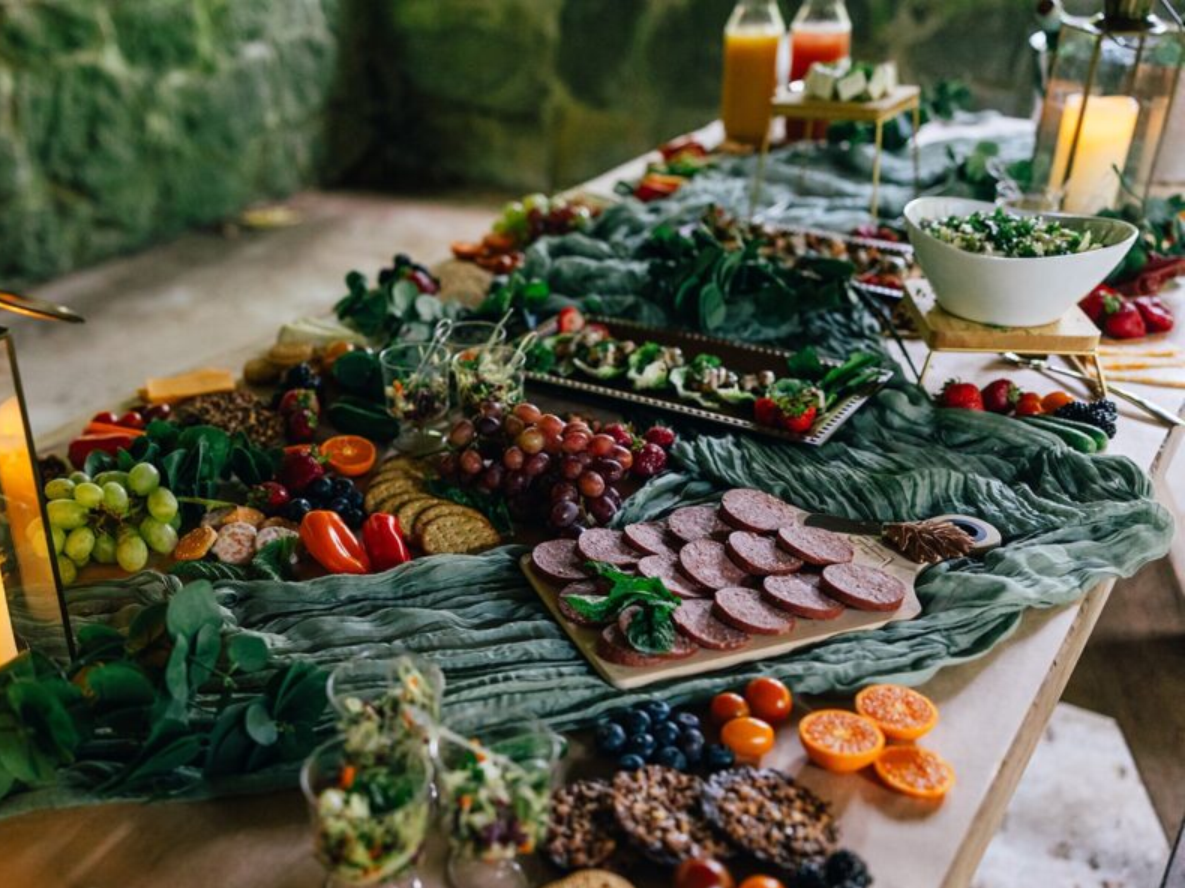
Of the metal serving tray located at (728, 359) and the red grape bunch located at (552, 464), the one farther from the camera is the metal serving tray.
